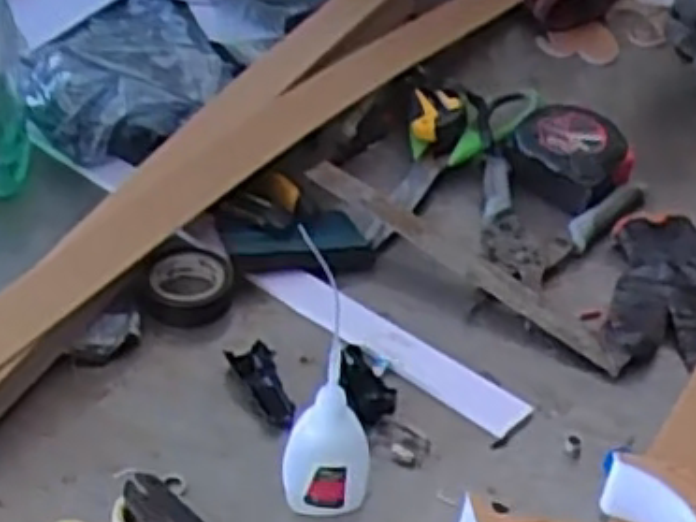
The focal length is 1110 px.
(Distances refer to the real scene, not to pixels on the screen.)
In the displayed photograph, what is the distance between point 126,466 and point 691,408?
1.066 ft

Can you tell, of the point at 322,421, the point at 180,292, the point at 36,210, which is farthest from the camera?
the point at 36,210

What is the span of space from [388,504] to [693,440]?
0.177 meters

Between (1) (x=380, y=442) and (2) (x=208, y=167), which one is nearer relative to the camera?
(1) (x=380, y=442)

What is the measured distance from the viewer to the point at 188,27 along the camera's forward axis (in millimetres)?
931

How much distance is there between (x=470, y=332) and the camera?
72.0 cm

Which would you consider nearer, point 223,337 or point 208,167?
point 223,337

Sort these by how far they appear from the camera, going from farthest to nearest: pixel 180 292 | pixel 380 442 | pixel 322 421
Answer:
pixel 180 292 > pixel 380 442 > pixel 322 421

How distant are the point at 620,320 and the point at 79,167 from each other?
39.3 centimetres

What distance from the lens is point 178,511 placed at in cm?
55.8

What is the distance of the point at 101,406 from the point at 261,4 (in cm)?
45.8

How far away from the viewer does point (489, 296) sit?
72.7cm

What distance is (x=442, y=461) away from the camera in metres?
0.627

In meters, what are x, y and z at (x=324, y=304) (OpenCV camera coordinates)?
(-0.015, 0.027, 0.706)

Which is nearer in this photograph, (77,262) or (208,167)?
(77,262)

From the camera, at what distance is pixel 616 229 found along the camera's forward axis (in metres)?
0.802

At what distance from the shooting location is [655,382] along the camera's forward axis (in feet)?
2.270

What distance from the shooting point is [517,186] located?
834 mm

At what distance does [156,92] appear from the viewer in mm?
796

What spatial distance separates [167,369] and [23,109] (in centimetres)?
25.8

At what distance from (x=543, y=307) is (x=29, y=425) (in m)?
0.330

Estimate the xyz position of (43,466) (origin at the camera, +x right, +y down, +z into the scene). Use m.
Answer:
(-0.166, 0.113, 0.598)

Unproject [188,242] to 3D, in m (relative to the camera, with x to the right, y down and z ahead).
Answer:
(-0.107, -0.013, 0.736)
